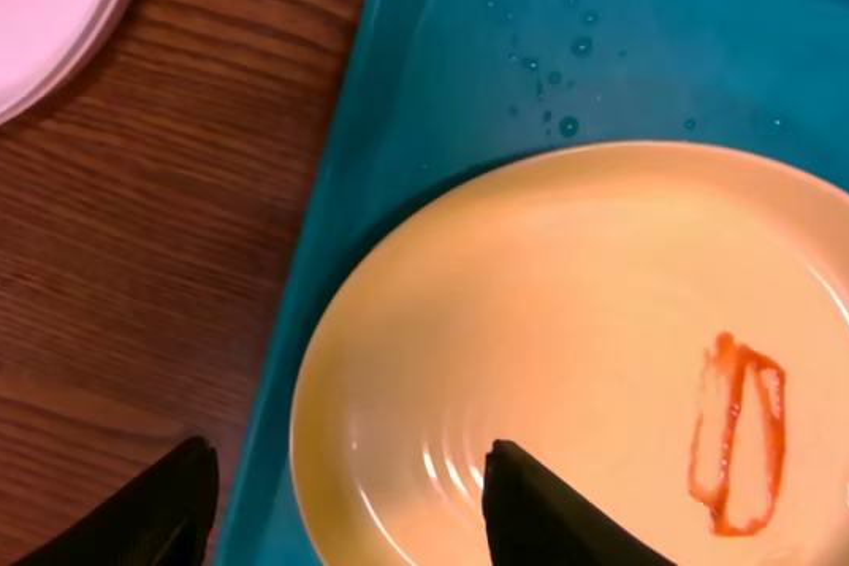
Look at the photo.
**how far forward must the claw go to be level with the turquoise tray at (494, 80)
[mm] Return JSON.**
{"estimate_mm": 89}

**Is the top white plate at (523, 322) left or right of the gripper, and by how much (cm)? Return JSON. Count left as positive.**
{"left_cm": -5.3}

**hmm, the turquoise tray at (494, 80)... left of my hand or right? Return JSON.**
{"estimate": "right"}

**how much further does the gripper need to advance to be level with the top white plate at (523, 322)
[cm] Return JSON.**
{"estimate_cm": 6.4}

